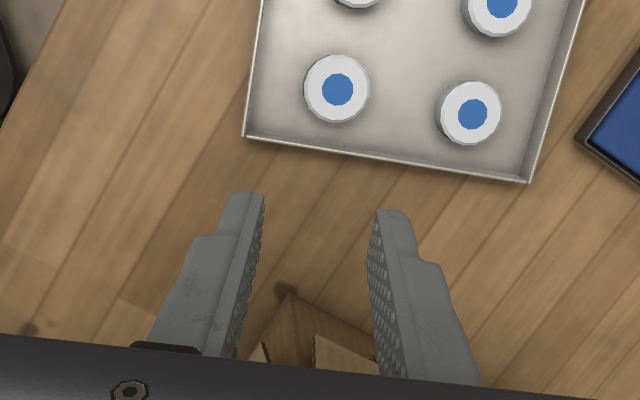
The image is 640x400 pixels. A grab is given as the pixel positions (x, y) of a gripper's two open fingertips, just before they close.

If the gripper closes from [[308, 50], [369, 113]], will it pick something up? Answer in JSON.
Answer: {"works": true}

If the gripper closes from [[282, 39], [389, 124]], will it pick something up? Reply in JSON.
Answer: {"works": true}

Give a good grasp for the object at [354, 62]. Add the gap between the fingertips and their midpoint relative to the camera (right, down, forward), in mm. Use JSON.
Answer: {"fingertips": [[336, 131], [338, 40]], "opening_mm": 58, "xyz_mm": [11, -73, 340]}

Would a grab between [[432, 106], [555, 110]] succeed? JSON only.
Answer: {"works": false, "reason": "blocked"}

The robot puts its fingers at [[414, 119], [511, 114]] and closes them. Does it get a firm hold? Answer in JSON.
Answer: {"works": true}

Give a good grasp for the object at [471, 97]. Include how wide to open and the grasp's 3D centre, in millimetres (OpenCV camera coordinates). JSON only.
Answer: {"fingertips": [[426, 138], [501, 84]], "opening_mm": 61, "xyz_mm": [97, -59, 351]}

